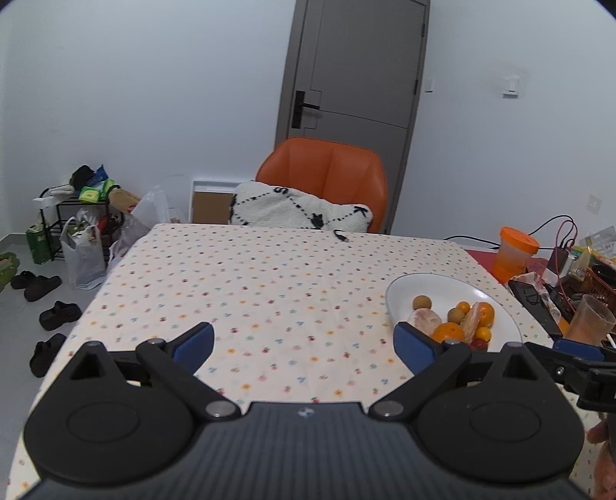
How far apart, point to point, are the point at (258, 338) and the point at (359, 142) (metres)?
approx. 1.7 m

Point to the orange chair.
(327, 173)

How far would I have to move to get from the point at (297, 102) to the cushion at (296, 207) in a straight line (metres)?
approx. 1.0 m

